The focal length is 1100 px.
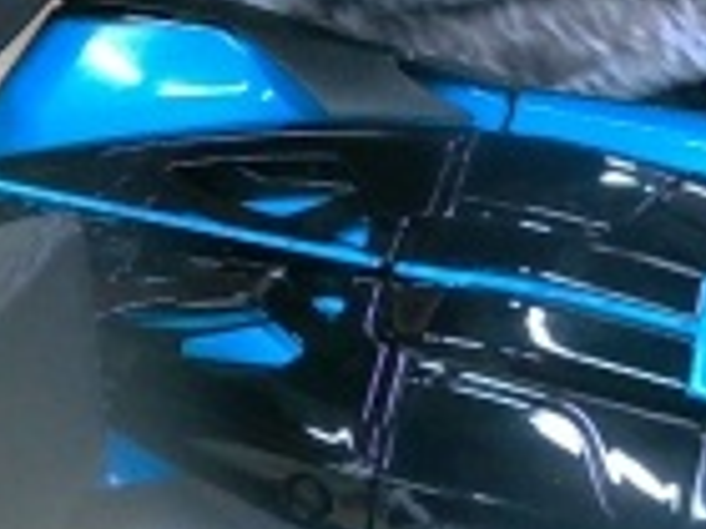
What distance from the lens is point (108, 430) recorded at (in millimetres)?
100

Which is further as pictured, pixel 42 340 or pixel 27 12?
pixel 27 12

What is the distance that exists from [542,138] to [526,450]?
0.033 metres

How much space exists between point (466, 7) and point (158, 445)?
0.060 m

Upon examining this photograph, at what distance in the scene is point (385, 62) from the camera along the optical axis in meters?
0.115

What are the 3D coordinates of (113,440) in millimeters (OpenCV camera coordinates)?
(-21, 15, 101)

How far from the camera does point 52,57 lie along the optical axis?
11.8 centimetres

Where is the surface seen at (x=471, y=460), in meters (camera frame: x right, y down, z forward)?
(0.010, 0.016, 0.092)

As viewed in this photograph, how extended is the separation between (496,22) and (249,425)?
0.055m

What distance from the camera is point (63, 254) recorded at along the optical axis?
0.270ft

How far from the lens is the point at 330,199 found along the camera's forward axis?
0.345 ft

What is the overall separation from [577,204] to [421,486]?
0.098 ft

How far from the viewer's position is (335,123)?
111 mm

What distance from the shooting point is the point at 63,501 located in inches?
3.34

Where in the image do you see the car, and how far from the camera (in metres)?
[547,329], 0.094 metres

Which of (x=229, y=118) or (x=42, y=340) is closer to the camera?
(x=42, y=340)

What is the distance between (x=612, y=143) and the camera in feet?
0.353
